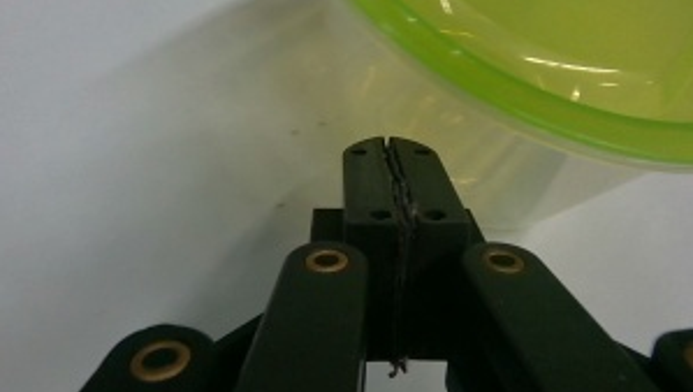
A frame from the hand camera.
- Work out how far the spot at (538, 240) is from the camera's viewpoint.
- 13.2 cm
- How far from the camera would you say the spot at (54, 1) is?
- 14.5 cm
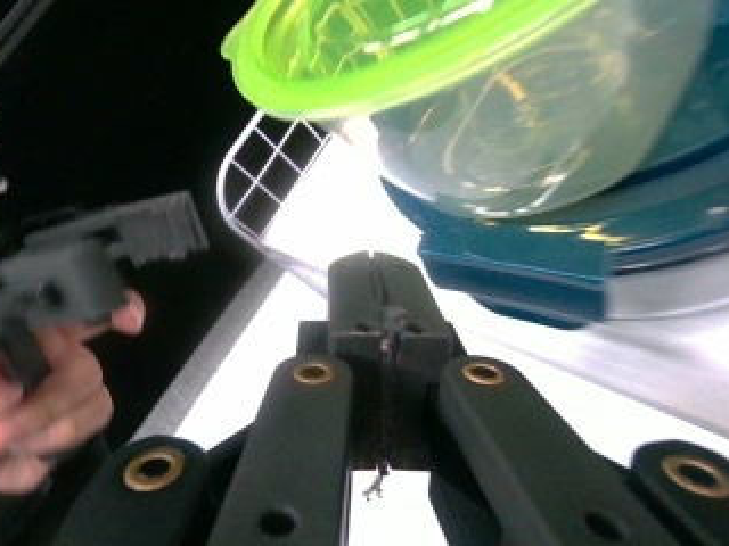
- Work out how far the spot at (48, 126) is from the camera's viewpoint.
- 89.2 cm
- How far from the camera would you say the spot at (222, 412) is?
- 54.2 cm
